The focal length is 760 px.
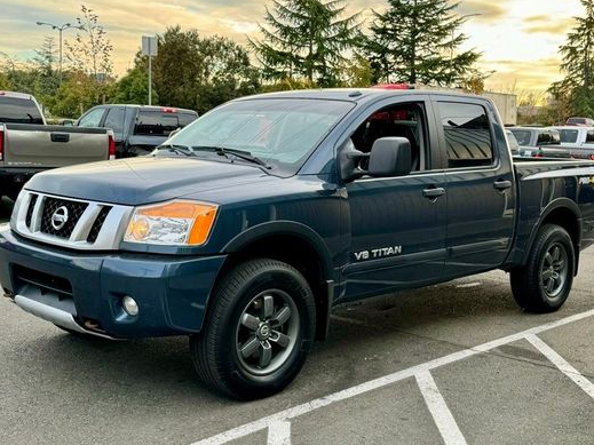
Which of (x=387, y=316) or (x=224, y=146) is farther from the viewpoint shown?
(x=387, y=316)

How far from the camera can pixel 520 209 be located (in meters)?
6.19

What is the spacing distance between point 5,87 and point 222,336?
47.9 metres

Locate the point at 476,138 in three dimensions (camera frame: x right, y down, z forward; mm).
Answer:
(1431, -666, 5985)

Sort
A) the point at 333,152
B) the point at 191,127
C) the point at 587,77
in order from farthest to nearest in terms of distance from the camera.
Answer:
the point at 587,77 → the point at 191,127 → the point at 333,152

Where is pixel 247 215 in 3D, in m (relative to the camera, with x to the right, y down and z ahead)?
(-0.27, -0.04, 4.15)

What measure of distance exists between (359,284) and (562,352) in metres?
1.74

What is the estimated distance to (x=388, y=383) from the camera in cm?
471

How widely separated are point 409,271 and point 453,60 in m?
45.9

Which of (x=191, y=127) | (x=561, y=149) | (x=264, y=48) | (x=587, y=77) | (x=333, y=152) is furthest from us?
(x=587, y=77)

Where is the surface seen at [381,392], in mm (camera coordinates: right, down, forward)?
(510, 1026, 4545)

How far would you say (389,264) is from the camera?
5.05 m

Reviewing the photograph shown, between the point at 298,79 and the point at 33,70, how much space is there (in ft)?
69.3

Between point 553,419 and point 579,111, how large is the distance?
67.6 metres

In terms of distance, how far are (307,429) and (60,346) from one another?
216cm

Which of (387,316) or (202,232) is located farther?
(387,316)

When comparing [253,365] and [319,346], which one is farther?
[319,346]

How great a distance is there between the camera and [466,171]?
224 inches

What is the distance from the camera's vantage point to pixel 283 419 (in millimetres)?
4102

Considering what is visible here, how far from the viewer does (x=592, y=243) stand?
7262 mm

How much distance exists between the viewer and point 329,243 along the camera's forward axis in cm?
460

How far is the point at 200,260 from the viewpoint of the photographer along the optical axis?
156 inches

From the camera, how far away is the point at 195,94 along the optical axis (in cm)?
5552
